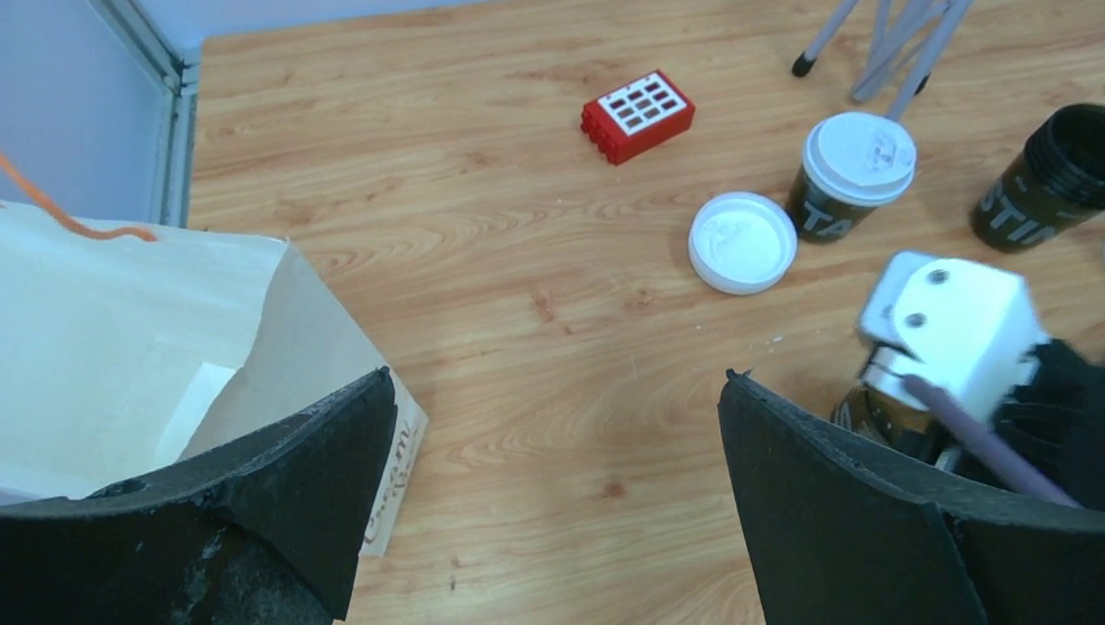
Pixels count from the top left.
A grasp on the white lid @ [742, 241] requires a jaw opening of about 9.2 cm.
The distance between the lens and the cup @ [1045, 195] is 46.0 cm.
